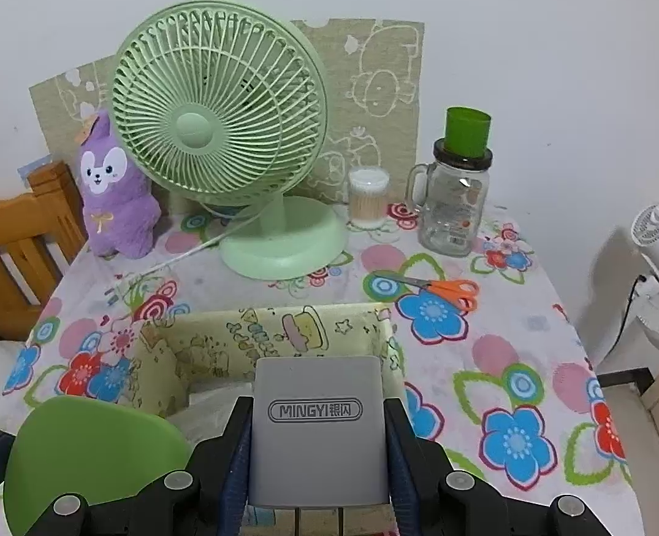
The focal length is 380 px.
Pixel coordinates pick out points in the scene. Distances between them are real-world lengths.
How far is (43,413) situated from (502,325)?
41.5 cm

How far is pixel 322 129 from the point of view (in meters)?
0.314

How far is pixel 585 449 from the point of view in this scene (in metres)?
0.266

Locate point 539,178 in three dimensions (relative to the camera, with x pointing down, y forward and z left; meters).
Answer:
(-0.160, 0.561, -0.355)

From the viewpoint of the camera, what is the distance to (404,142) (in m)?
0.531

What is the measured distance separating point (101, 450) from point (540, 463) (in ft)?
1.087

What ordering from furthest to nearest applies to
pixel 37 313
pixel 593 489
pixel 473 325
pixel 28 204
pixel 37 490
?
pixel 37 313, pixel 28 204, pixel 473 325, pixel 593 489, pixel 37 490

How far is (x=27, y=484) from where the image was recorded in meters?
0.094

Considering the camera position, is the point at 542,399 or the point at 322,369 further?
the point at 542,399

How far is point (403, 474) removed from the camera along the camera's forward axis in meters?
0.079

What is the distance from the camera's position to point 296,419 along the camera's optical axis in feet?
0.325

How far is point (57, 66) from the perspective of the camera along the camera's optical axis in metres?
0.401

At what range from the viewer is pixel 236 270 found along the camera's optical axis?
468 mm

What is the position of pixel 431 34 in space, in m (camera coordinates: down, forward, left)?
(-0.318, 0.424, -0.137)

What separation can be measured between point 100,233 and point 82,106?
20.9 centimetres

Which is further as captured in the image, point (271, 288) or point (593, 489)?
point (271, 288)

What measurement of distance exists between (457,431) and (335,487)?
0.829 ft

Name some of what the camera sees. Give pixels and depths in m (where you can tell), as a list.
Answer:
- yellow cartoon-print box (261, 339): 0.295 m
- clear plastic bag (215, 403)
- grey plug charger (319, 431): 0.097 m
